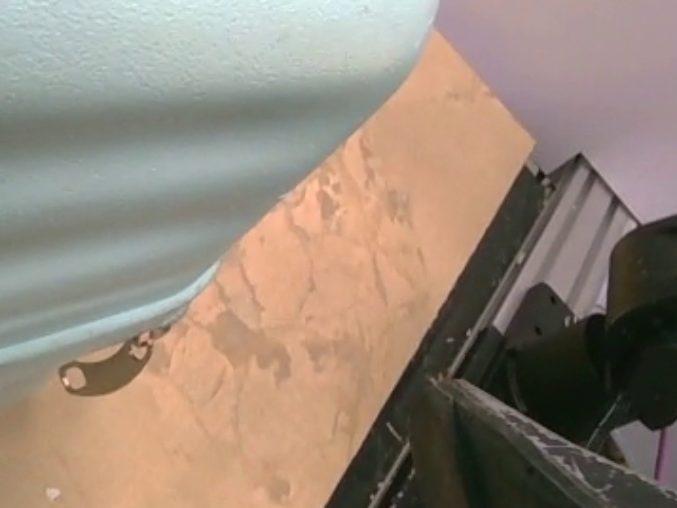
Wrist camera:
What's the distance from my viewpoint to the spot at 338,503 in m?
The depth is 0.384 m.

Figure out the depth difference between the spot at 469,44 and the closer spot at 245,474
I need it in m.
Close to 0.358 m.

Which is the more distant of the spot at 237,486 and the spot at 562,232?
The spot at 562,232 sits farther back.

